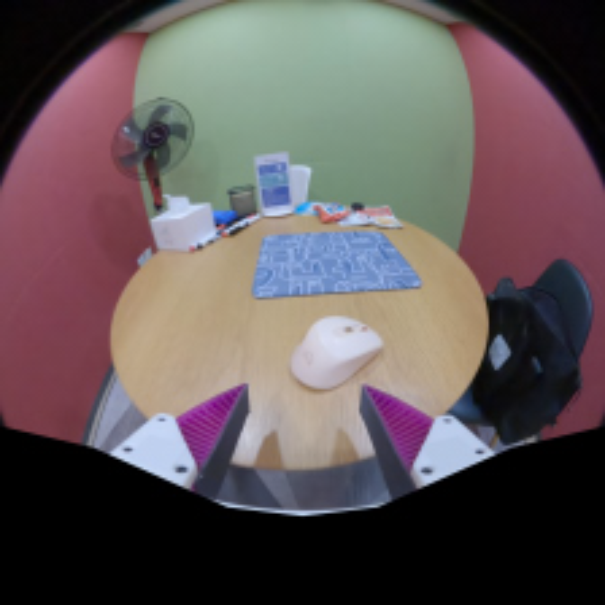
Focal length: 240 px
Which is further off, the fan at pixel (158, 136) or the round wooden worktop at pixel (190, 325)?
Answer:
The fan is the farther one.
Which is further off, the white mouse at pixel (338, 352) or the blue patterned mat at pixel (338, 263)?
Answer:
The blue patterned mat is the farther one.
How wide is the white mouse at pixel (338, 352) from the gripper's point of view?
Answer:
It's about 9.6cm across.
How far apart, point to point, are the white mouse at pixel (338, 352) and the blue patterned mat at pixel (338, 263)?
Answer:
Just about 25.0cm.
